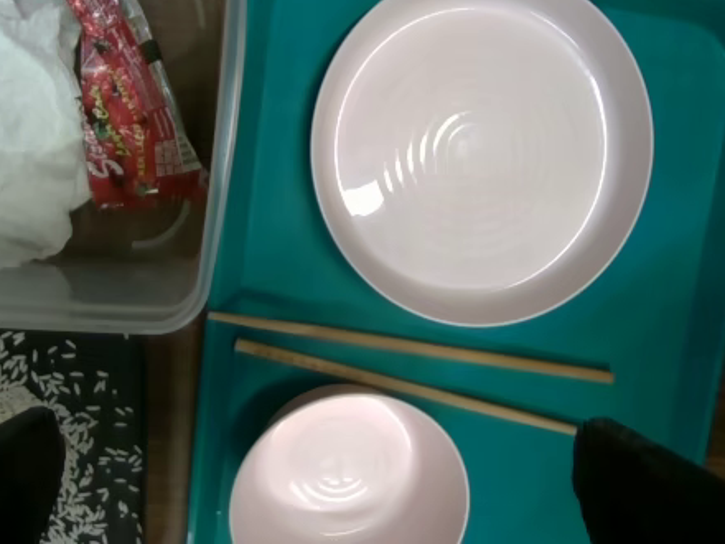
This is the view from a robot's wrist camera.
(1) Which gripper-frame move puts the fingers right at the plate seen at (481, 117)? I need it in inches. Positive means right and down and forward.
Solution: 3.5, -0.3, 8.9
(2) What is the separation between the fingertips and the chopstick seen at (307, 330)? I need it in inches.
Solution: 7.9
